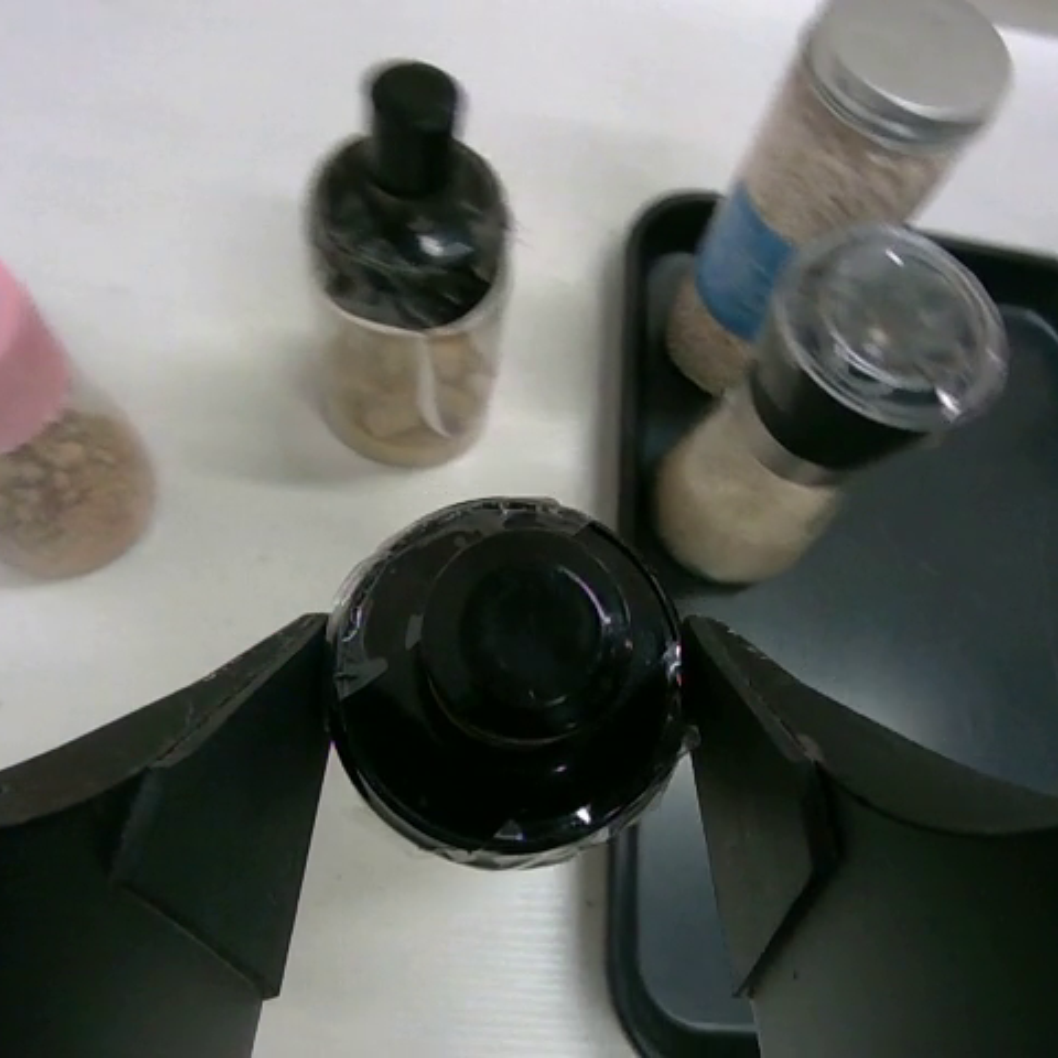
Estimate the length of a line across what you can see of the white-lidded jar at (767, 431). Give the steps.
Physical size ≈ 13.1 cm
Edges: (658, 520), (966, 270)
Apparent size = √((966 - 658)² + (520 - 270)²) = 397 px
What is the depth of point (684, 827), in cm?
29.4
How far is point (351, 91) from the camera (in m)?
0.40
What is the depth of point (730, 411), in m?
0.27
